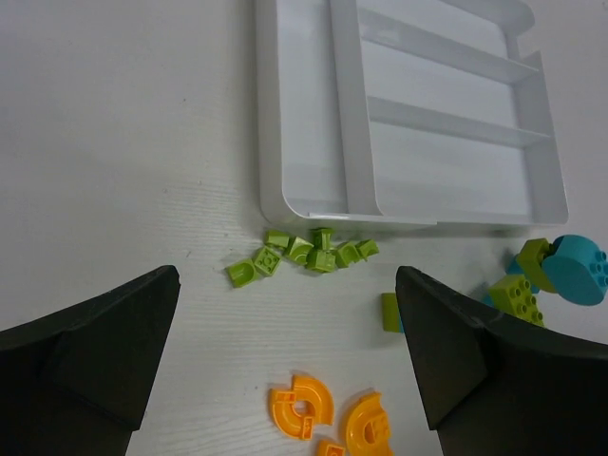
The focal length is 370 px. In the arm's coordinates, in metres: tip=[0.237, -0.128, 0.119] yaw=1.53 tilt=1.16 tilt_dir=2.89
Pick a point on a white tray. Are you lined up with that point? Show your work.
White tray: pixel (438, 135)
Where the gripper would land if it went straight down: (221, 291)
Error right in the image ≈ 0.209 m
Error up in the image ≈ 0.160 m
Image right, in the arm's axes = (cos(yaw), sin(yaw)) = (cos(1.53), sin(1.53)) = (0.041, 0.999)
Image up, in the arm's axes = (-sin(yaw), cos(yaw)) = (-0.999, 0.041)
Move = error right × image right + error up × image up = 0.209 × (0.041, 0.999) + 0.160 × (-0.999, 0.041) = (-0.151, 0.215) m
Target = tip + move = (0.237, -0.128) + (-0.151, 0.215) = (0.086, 0.087) m
Length of the move = √((-0.151)² + 0.215²) = 0.263 m
Lined up (within 0.02 m)? 0.263 ≥ 0.02, so no
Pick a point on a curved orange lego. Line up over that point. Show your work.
Curved orange lego: pixel (368, 429)
Where the gripper would land if it went straight down: (221, 291)
Error right in the image ≈ 0.117 m
Error up in the image ≈ -0.102 m
Image right, in the arm's axes = (cos(yaw), sin(yaw)) = (cos(1.53), sin(1.53)) = (0.041, 0.999)
Image up, in the arm's axes = (-sin(yaw), cos(yaw)) = (-0.999, 0.041)
Move = error right × image right + error up × image up = 0.117 × (0.041, 0.999) + (-0.102) × (-0.999, 0.041) = (0.107, 0.113) m
Target = tip + move = (0.237, -0.128) + (0.107, 0.113) = (0.344, -0.015) m
Length of the move = √(0.107² + 0.113²) = 0.156 m
Lined up before moving (within 0.02 m)? 0.156 ≥ 0.02, so no
